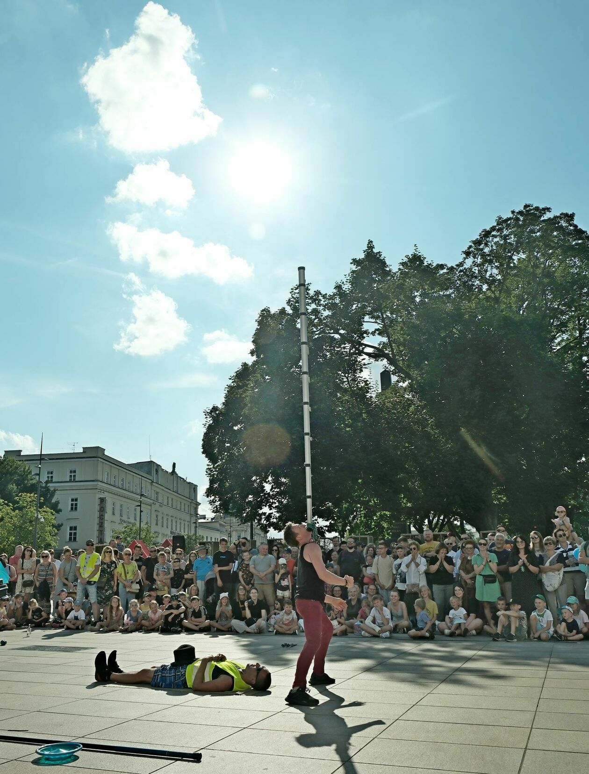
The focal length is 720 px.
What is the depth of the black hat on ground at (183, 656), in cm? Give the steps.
Edges: (173, 655), (195, 655)
True span ≈ 24.3 cm
Apparent span = 195 - 173 = 22 px
Distance = focal length · true span / apparent span = 720 · 24.3 / 22 = 795.3 cm
